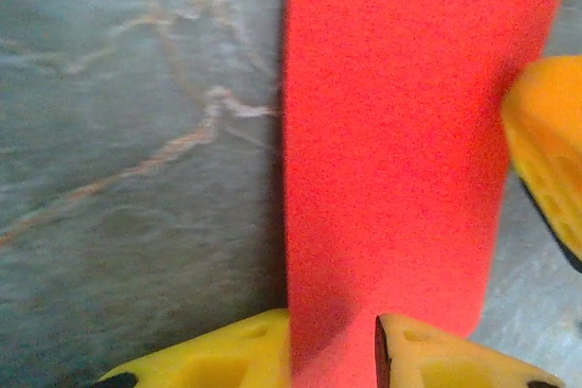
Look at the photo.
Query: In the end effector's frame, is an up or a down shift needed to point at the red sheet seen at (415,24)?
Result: To aim directly at the red sheet seen at (415,24), the end effector must shift, in its own frame, up.
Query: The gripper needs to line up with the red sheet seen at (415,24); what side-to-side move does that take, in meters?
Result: For the red sheet seen at (415,24): 0.016 m right.
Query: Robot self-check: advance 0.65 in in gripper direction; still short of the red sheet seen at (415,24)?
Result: yes
